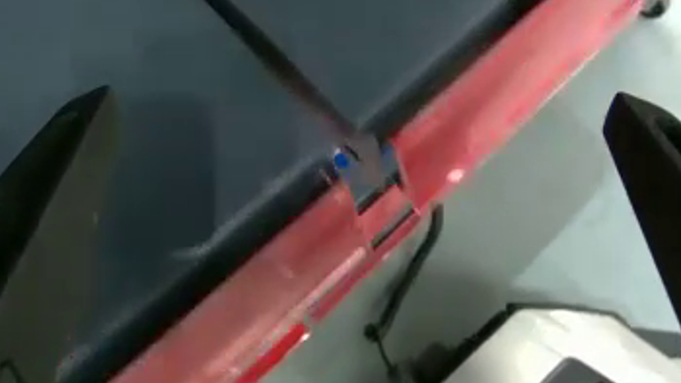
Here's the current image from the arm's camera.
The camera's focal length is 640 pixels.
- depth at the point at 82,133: 110mm
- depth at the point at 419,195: 230mm
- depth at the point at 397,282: 1137mm
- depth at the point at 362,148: 200mm
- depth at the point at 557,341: 955mm
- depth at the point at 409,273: 1147mm
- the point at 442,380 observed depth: 934mm
